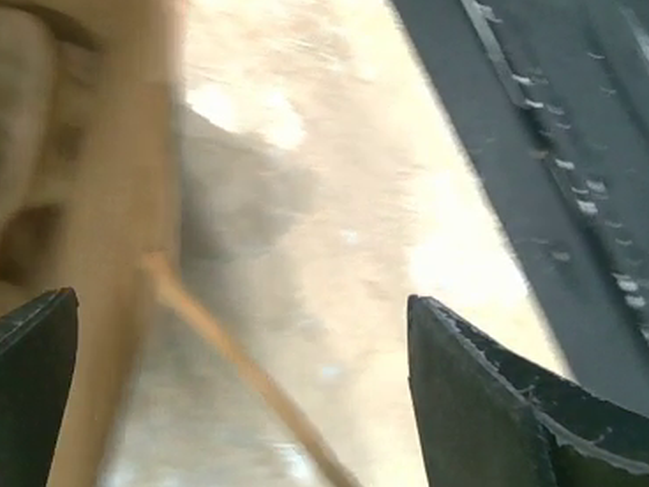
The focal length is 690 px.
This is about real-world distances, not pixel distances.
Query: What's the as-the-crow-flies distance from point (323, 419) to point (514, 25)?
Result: 23 cm
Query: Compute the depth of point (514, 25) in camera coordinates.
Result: 36 cm
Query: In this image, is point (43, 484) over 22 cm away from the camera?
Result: Nope
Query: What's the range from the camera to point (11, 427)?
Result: 11 cm
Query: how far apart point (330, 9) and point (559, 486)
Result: 34 cm
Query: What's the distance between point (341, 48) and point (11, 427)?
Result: 30 cm
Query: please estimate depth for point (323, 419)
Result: 36 cm
